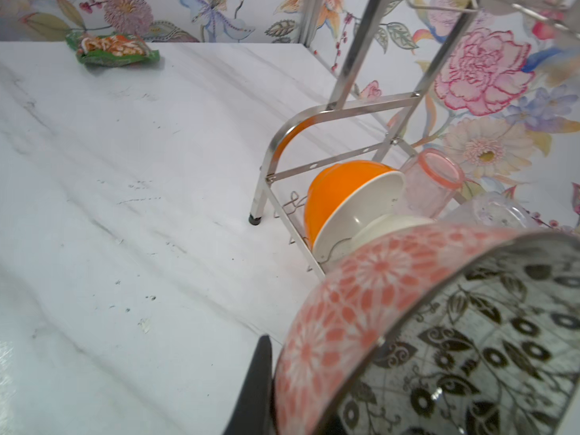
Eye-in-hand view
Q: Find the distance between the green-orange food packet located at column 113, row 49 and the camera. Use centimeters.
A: That's 43.3 cm.
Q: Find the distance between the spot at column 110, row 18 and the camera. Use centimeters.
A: That's 50.8 cm.
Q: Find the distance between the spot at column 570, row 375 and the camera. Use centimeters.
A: That's 10.1 cm.
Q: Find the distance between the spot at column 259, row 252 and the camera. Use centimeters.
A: That's 33.3 cm.
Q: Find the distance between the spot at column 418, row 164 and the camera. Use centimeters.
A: That's 30.6 cm.
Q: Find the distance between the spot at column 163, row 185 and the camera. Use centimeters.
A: That's 34.8 cm.
